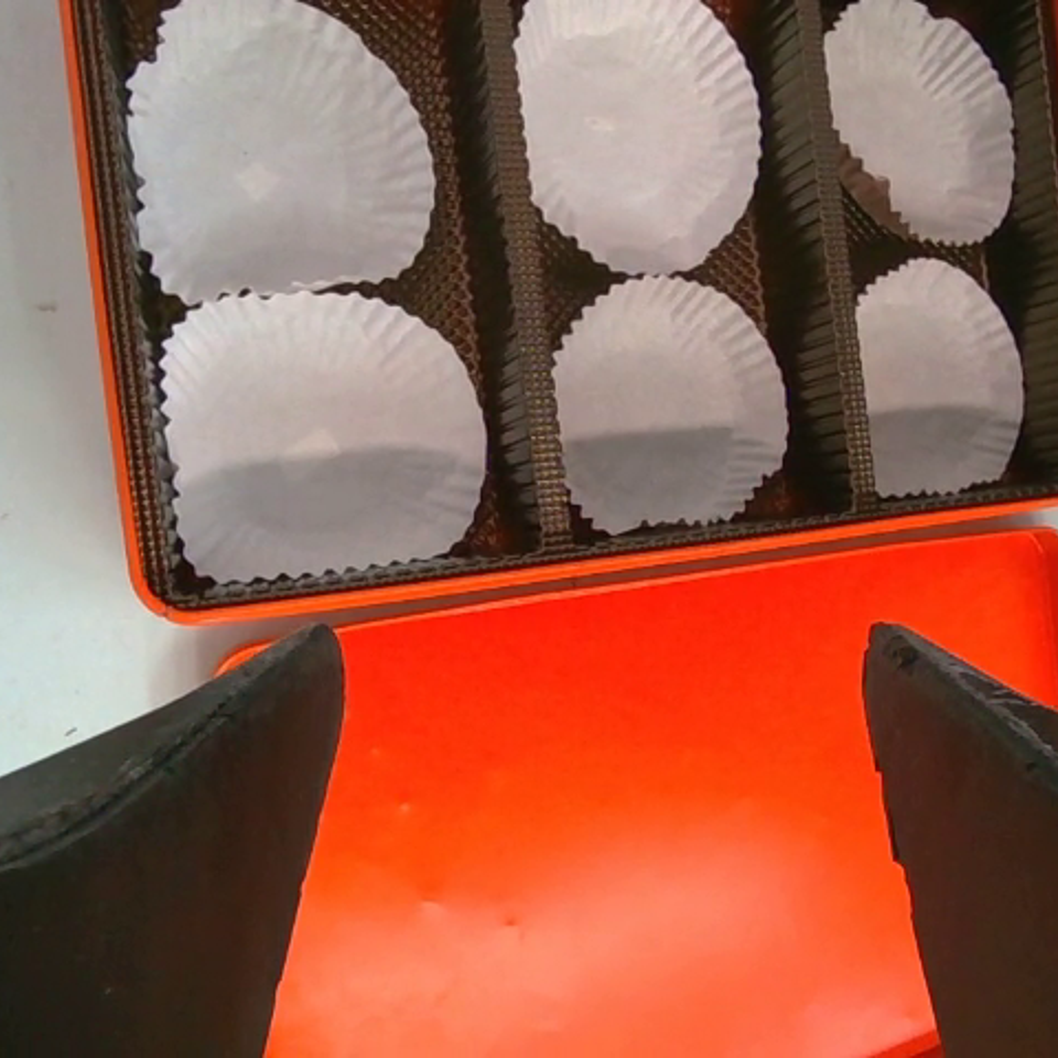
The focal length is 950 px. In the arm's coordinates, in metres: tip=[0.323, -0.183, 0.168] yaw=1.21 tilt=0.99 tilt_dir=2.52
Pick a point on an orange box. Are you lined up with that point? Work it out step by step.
Orange box: at (869, 519)
Spot straight below the gripper: (423, 618)
Gap right in the picture ~ 0.128 m
Gap up in the picture ~ 0.030 m
Picture right, in the arm's axes = (cos(yaw), sin(yaw)) = (cos(1.21), sin(1.21)) = (0.353, 0.936)
Picture up, in the arm's axes = (-sin(yaw), cos(yaw)) = (-0.936, 0.353)
Move = gap right * picture right + gap up * picture up = 0.128 * (0.353, 0.936) + 0.030 * (-0.936, 0.353) = (0.017, 0.130) m
New position = tip + move = (0.323, -0.183) + (0.017, 0.130) = (0.340, -0.053) m
Distance to move = sqrt(0.017**2 + 0.130**2) = 0.131 m
Lined up (within 0.02 m)? 0.131 >= 0.02, so no
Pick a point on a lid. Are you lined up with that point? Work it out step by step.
Lid: at (609, 882)
Spot straight below the gripper: (423, 618)
Gap right in the picture ~ 0.062 m
Gap up in the picture ~ -0.089 m
Picture right, in the arm's axes = (cos(yaw), sin(yaw)) = (cos(1.21), sin(1.21)) = (0.353, 0.936)
Picture up, in the arm's axes = (-sin(yaw), cos(yaw)) = (-0.936, 0.353)
Move = gap right * picture right + gap up * picture up = 0.062 * (0.353, 0.936) + (-0.089) * (-0.936, 0.353) = (0.105, 0.027) m
New position = tip + move = (0.323, -0.183) + (0.105, 0.027) = (0.428, -0.156) m
Distance to move = sqrt(0.105**2 + 0.027**2) = 0.108 m
Lined up (within 0.02 m)? 0.108 >= 0.02, so no
